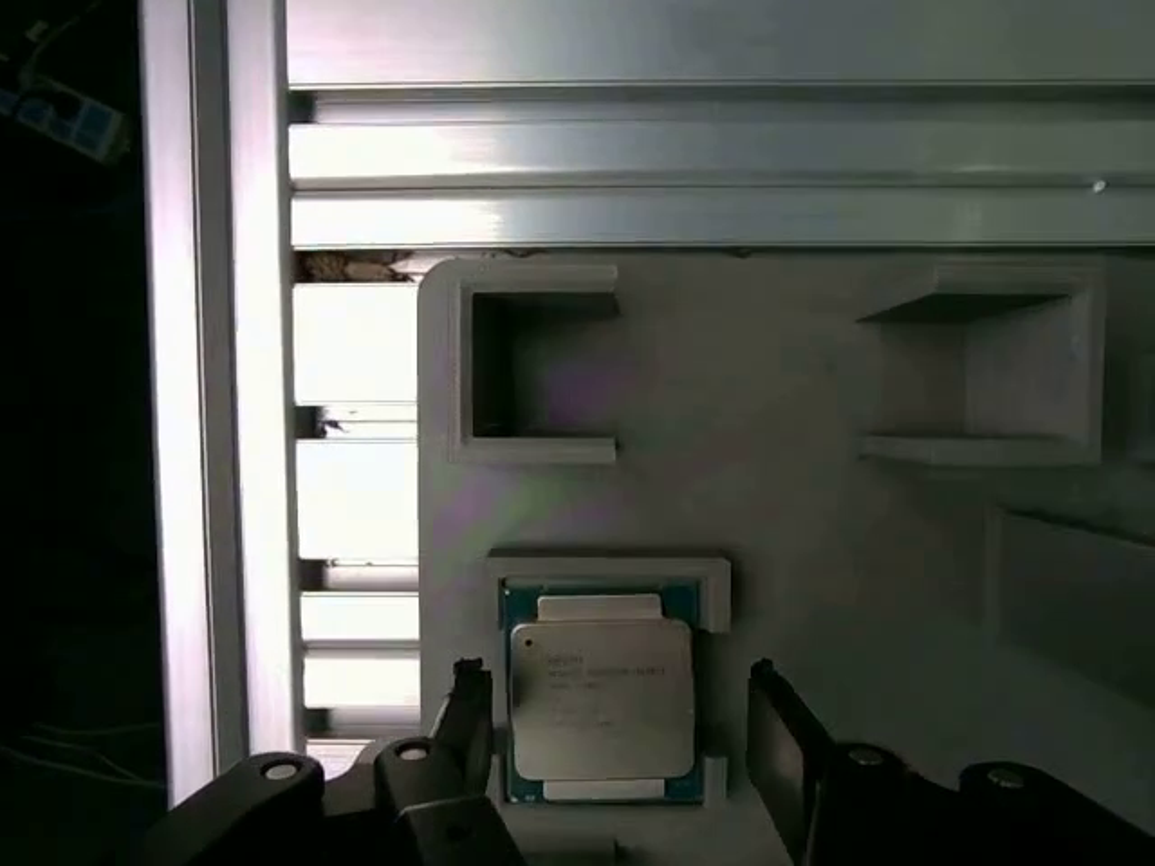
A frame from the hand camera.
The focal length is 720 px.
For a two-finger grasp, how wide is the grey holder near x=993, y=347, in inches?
about 1.8 in
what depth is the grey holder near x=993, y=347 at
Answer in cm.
about 16.3 cm
